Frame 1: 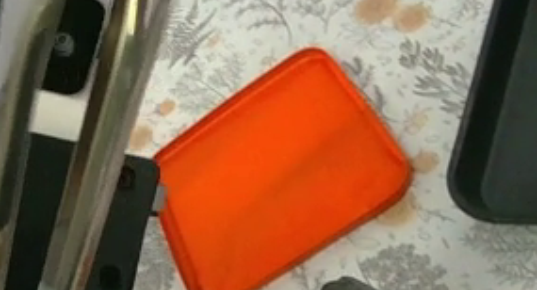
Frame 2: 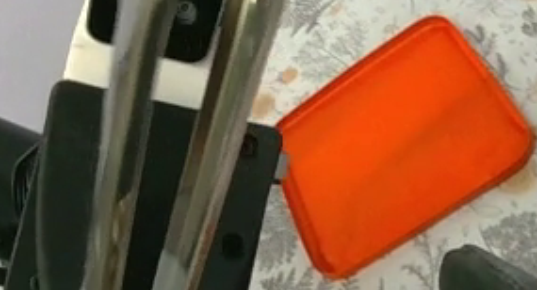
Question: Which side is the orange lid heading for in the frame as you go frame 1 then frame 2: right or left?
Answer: Right

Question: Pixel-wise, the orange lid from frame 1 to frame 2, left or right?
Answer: Right

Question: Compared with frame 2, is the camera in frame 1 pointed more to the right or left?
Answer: Right

